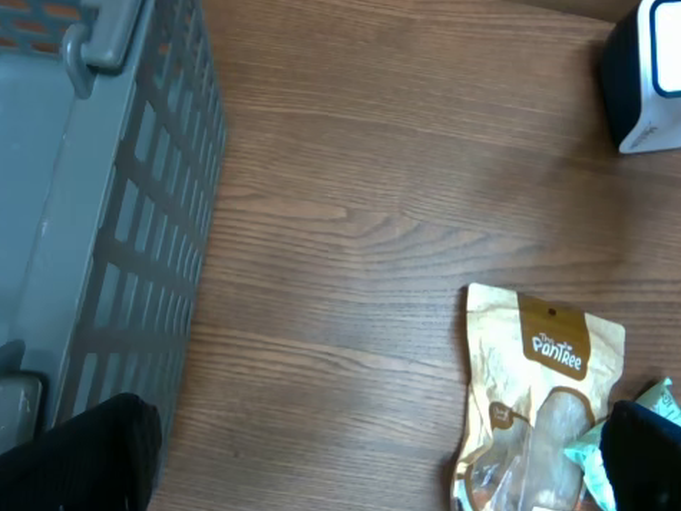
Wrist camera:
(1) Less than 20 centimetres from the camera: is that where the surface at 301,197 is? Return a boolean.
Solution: false
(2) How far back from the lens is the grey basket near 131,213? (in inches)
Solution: 8.2
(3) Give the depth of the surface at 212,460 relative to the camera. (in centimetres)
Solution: 37.7
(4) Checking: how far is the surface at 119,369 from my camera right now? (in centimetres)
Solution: 21.8
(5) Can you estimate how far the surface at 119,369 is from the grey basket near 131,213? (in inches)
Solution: 2.8
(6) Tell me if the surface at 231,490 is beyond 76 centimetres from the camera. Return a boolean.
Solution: false
